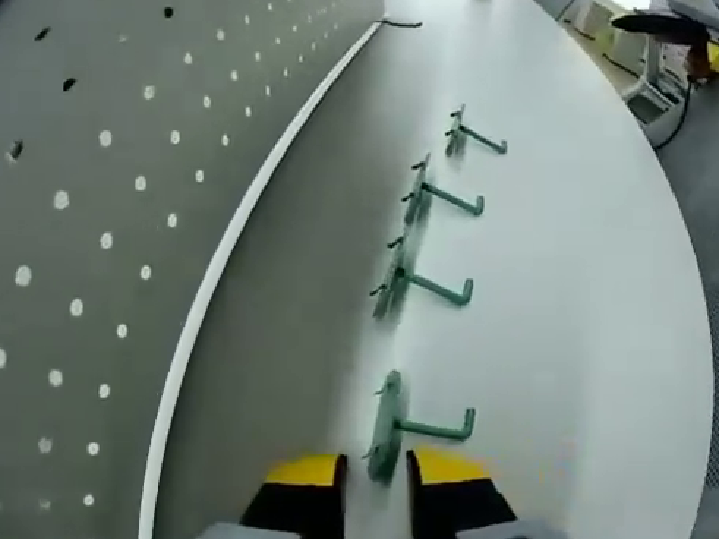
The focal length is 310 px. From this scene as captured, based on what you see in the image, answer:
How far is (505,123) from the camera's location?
212 mm

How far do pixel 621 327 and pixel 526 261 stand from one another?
7.4 centimetres

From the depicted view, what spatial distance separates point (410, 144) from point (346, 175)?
0.171 ft

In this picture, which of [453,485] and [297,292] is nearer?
[453,485]

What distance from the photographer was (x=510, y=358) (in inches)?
5.09

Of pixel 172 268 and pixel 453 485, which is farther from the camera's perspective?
pixel 172 268

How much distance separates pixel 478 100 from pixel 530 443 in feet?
0.850

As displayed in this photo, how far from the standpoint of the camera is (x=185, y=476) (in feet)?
0.362

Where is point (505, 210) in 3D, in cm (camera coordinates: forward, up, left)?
(16.9, 3.8, -8.7)

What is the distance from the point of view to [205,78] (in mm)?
110

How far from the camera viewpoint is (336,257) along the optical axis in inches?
6.30

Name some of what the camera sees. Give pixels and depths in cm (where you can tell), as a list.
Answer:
- white table (589, 287): 14.3 cm
- upright white pegboard (76, 243)

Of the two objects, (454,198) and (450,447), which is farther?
(454,198)

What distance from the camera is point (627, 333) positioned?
0.128 meters

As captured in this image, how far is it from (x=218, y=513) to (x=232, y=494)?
0.048 ft

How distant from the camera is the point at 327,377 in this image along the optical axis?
13.2 cm

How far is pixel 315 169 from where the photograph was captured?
19.2 centimetres

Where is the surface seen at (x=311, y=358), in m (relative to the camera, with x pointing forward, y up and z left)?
(0.136, -0.040, 0.022)
